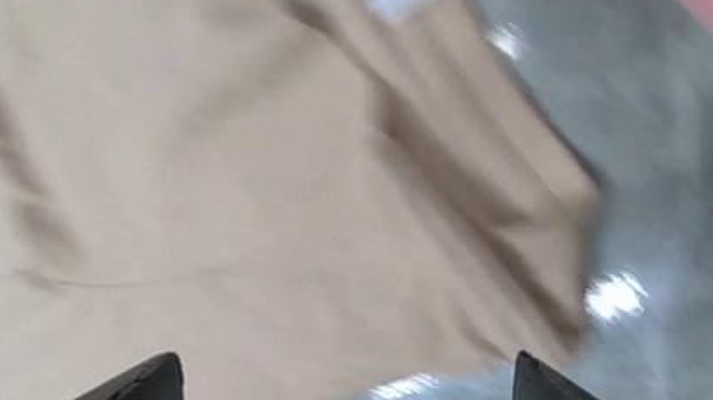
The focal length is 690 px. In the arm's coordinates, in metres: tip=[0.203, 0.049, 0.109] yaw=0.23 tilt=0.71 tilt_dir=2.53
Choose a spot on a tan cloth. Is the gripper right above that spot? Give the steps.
Tan cloth: at (116, 126)
Going straight down, the gripper lands at: (503, 246)
Offset right in the picture ≈ -0.175 m
Offset up in the picture ≈ 0.028 m
Picture right, in the arm's axes = (cos(yaw), sin(yaw)) = (cos(0.23), sin(0.23)) = (0.974, 0.228)
Picture up, in the arm's axes = (-sin(yaw), cos(yaw)) = (-0.228, 0.974)
Move = offset right × picture right + offset up × picture up = -0.175 × (0.974, 0.228) + 0.028 × (-0.228, 0.974) = (-0.177, -0.013) m
New position = tip + move = (0.203, 0.049) + (-0.177, -0.013) = (0.026, 0.036) m
Distance to move = √((-0.177)² + (-0.013)²) = 0.177 m
Lined up (within 0.02 m)? 0.177 ≥ 0.02, so no
